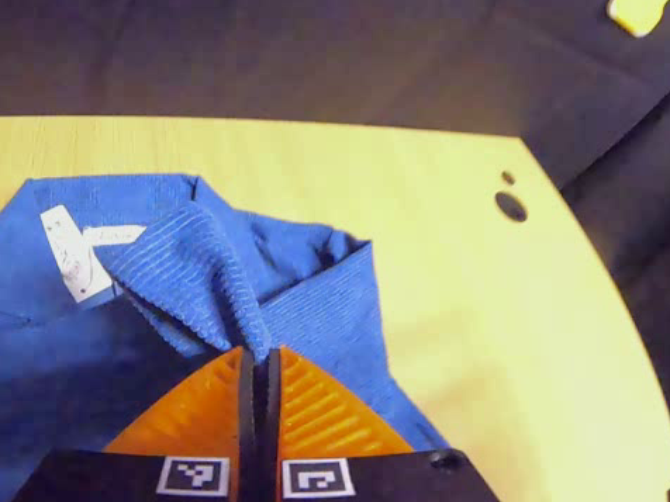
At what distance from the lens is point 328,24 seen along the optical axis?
345mm

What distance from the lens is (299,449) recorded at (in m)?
0.094

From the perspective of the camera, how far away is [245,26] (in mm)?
322

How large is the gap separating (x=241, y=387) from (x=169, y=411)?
23mm

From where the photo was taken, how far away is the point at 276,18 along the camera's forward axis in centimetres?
32.3

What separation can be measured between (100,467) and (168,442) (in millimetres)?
20

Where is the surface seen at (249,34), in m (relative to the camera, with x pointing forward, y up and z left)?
(0.333, 0.207, 0.067)

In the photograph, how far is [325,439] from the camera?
0.322ft

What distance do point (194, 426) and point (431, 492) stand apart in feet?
0.192

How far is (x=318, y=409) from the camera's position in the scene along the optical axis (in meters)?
0.112

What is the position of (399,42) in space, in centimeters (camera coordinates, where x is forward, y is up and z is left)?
(39.1, 22.5, -7.0)

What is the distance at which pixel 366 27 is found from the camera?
14.13 inches

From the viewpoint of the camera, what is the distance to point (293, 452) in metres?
0.093

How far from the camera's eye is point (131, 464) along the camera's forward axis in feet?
0.246

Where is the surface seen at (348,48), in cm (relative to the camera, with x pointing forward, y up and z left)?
(38.5, 21.4, -1.9)

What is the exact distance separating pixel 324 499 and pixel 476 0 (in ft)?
1.417
